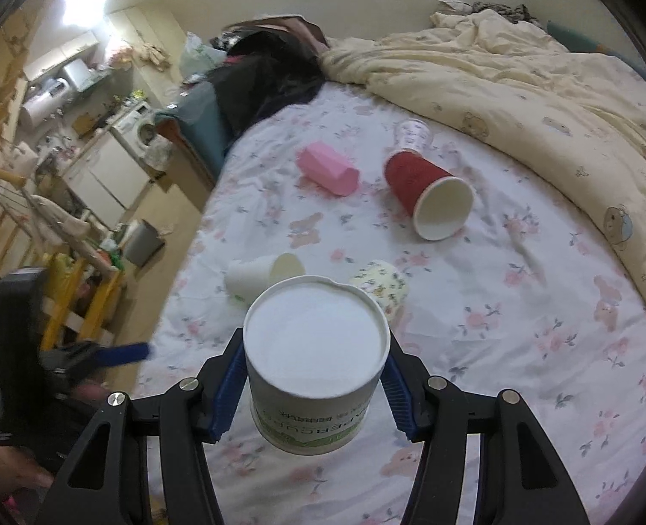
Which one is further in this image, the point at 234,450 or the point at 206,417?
the point at 234,450

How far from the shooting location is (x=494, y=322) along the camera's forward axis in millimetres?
223

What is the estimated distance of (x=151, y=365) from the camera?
289 millimetres

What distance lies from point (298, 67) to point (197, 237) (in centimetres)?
89.9

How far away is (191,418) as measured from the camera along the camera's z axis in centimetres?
6.1

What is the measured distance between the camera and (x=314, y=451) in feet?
0.341

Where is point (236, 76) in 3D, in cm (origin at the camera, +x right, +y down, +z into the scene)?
(-24.8, -54.8, 60.0)

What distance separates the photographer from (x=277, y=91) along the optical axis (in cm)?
84.6

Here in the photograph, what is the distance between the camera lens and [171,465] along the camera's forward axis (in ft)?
0.131

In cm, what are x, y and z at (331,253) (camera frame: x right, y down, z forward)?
(1.1, -1.1, 34.0)

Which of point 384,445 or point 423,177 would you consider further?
point 423,177

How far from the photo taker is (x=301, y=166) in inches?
16.55

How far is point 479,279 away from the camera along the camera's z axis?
10.14 inches

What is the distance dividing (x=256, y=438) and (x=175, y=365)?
6.07 inches

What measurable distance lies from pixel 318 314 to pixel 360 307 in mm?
17

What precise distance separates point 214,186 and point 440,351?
1.916 feet

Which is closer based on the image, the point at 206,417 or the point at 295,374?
the point at 206,417
